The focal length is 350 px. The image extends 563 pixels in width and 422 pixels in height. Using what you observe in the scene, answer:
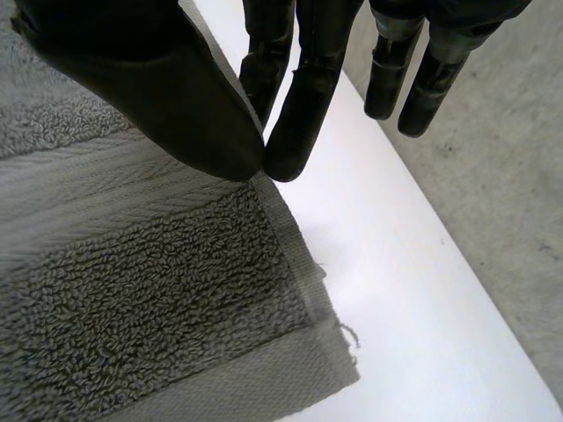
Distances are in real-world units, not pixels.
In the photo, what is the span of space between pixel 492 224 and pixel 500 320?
5.87 inches

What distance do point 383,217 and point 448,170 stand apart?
0.569 feet

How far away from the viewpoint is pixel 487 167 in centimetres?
53.7

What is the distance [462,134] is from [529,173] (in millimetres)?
112

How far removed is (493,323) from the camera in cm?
52.0

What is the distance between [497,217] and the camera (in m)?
0.535

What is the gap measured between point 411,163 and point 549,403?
411 millimetres

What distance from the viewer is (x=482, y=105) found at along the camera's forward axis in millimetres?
533

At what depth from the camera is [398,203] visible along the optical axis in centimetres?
53.9

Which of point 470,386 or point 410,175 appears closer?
point 470,386

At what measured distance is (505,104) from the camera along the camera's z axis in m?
0.512

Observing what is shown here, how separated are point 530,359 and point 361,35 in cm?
61.7

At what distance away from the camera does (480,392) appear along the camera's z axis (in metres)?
0.426

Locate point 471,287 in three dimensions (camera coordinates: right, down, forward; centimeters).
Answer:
(29.8, 12.4, 53.2)

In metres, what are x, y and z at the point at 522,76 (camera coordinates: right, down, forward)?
(0.352, -0.189, 0.494)

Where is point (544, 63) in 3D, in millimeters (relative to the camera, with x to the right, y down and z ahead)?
(369, -200, 475)

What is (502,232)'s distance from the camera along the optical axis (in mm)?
532

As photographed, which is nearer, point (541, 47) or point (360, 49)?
point (541, 47)

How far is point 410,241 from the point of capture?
50.5 cm

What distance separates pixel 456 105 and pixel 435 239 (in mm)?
219

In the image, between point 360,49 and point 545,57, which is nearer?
point 545,57
